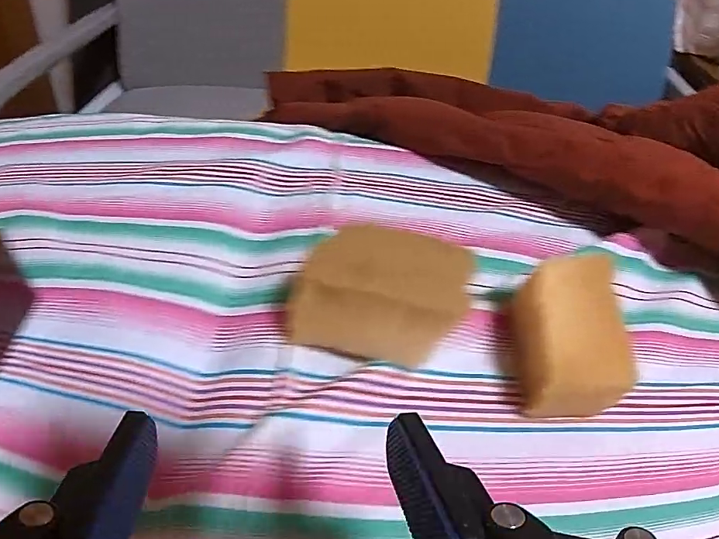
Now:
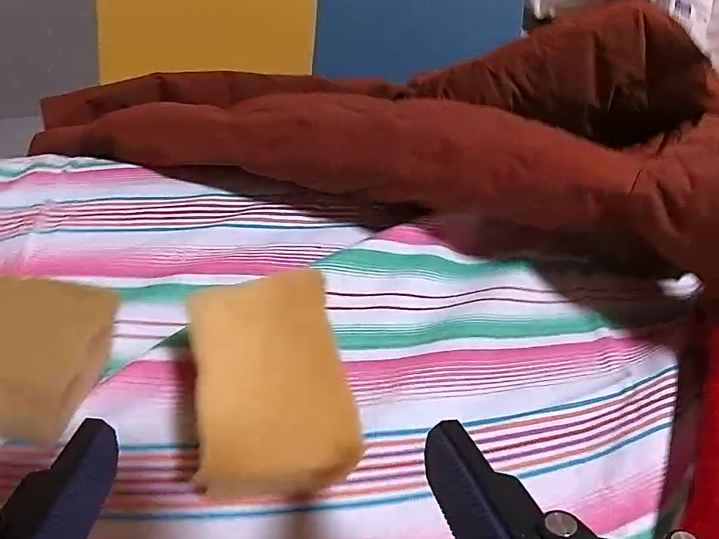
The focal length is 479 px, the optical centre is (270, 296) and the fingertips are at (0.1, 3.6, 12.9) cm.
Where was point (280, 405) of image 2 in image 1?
[596, 346]
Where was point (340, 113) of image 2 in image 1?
[592, 140]
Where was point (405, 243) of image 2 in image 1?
[625, 247]
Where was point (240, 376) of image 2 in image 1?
[571, 326]
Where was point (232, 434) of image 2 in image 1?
[569, 365]
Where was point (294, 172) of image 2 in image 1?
[552, 179]
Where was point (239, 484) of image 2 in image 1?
[570, 399]
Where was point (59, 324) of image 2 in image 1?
[441, 269]
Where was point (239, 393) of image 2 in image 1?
[571, 338]
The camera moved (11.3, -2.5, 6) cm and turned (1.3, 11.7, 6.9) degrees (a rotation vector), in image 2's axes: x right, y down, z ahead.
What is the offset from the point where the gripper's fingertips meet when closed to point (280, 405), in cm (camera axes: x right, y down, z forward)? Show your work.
In image 1: (596, 346)
Lens distortion: too large to triangulate
Estimated depth ≈ 15.7 cm
Right of the camera = (x − centre x) × depth / focal length = (280 − 270) × 15.7 / 479 = 0.3 cm
Down from the camera = (y − centre y) × depth / focal length = (405 − 296) × 15.7 / 479 = 3.6 cm
From the fingertips = (right, down, depth) − fingertips = (0.3, 3.6, 15.7) − (0.1, 3.6, 12.9) = (0.2, 0.0, 2.8) cm
Between the fingers? no
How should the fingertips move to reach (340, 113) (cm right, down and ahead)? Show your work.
In image 1: (592, 140)
Lens distortion: too large to triangulate
Estimated depth ≈ 24.7 cm
Right of the camera ≈ 3.9 cm
Down from the camera ≈ -10.0 cm
From the fingertips = (right, down, depth) − fingertips = (3.9, -10.0, 24.7) − (0.1, 3.6, 12.9) = (3.8, -13.6, 11.8) cm
Between the fingers? no
